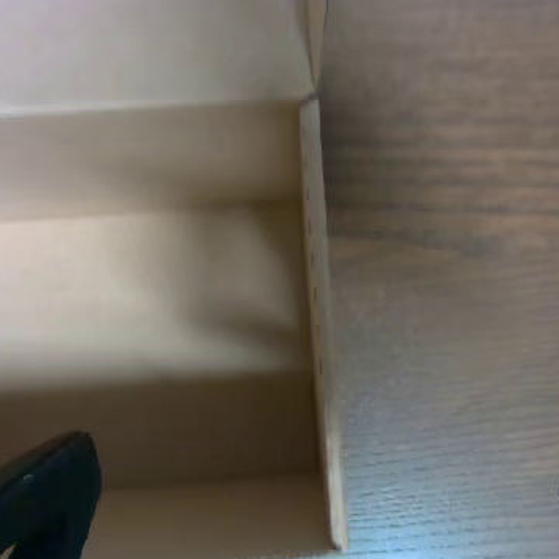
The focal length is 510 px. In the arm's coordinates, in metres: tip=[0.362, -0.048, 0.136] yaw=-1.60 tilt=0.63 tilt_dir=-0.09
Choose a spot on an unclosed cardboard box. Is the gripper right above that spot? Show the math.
Unclosed cardboard box: at (75, 228)
Spot straight below the gripper: (315, 431)
Gap right in the picture ≈ -0.116 m
Gap up in the picture ≈ 0.084 m
Picture right, in the arm's axes = (cos(yaw), sin(yaw)) = (cos(-1.60), sin(-1.60)) = (-0.029, -1.000)
Picture up, in the arm's axes = (-sin(yaw), cos(yaw)) = (1.000, -0.029)
Move = gap right · picture right + gap up · picture up = -0.116 · (-0.029, -1.000) + 0.084 · (1.000, -0.029) = (0.087, 0.114) m
Goal = tip + move = (0.362, -0.048) + (0.087, 0.114) = (0.449, 0.066) m
Length of the move = √(0.087² + 0.114²) = 0.143 m
Lined up (within 0.02 m)? 0.143 ≥ 0.02, so no
